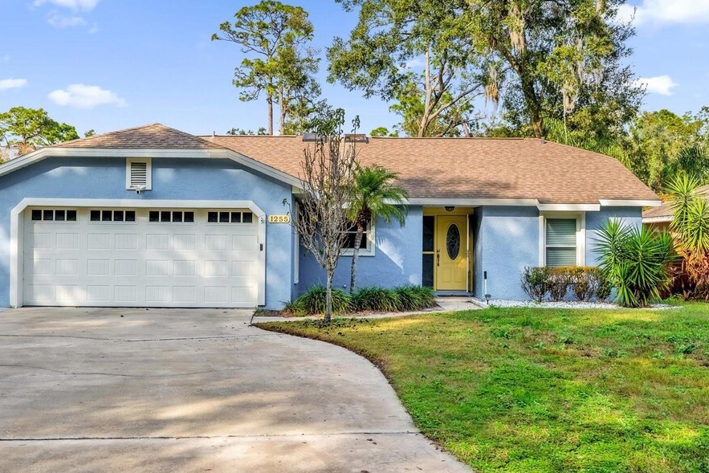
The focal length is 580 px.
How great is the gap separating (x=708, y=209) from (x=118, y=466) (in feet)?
52.0

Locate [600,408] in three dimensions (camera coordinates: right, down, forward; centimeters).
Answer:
(233, 163, 552)

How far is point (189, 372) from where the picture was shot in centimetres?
707

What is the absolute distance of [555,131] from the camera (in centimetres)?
2493

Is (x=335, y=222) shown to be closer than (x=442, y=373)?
No

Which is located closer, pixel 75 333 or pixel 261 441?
pixel 261 441

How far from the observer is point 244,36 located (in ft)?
117

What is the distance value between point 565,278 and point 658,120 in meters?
34.4

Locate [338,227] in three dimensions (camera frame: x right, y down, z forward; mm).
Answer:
(-306, -167, 10943)

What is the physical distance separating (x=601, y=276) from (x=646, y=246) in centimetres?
136

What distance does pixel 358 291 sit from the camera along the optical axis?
13.7m

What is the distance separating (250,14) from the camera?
115 ft

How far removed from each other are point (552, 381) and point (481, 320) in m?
4.72

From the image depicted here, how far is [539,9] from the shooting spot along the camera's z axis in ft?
85.5

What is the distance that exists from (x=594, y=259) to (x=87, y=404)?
13118 mm

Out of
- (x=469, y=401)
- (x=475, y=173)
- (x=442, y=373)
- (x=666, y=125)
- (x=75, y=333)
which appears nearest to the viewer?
(x=469, y=401)

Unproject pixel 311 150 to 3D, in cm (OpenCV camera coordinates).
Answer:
(-128, -258, 1737)

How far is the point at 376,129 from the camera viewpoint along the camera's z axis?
42.0m

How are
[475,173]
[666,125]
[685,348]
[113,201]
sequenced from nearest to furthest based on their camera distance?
[685,348] → [113,201] → [475,173] → [666,125]

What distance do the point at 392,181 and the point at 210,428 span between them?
11560mm

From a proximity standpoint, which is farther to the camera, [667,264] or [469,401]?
[667,264]

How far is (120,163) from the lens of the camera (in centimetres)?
1318

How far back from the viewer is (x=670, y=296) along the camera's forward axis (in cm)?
1547
